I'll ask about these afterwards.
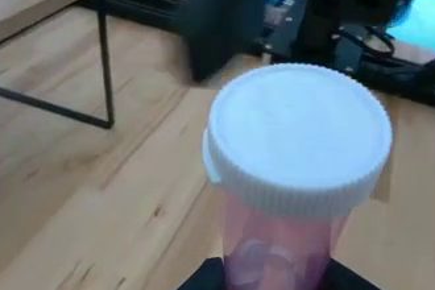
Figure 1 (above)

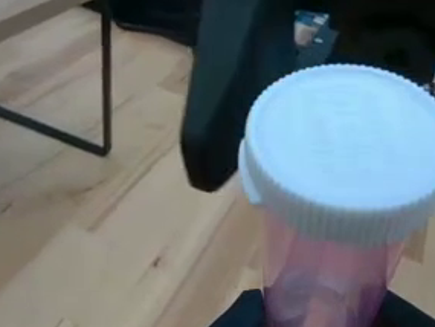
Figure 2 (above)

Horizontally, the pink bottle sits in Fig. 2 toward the right.
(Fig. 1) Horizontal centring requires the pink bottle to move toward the left.
